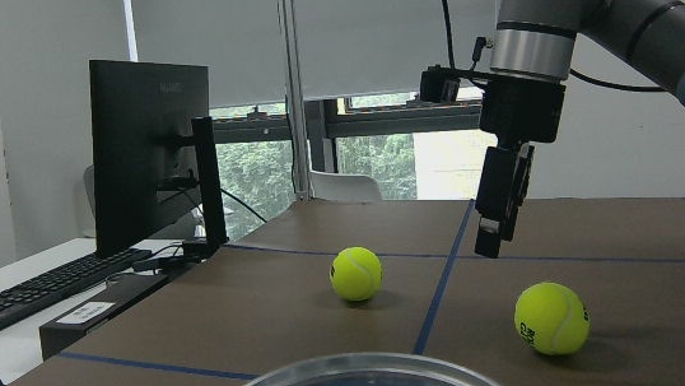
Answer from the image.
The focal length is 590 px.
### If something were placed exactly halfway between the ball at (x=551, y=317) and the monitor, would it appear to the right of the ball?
no

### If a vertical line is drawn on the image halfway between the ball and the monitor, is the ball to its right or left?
right

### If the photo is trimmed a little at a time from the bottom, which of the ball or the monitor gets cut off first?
the ball

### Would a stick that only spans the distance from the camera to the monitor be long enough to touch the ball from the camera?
yes

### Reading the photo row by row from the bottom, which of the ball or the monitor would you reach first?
the ball

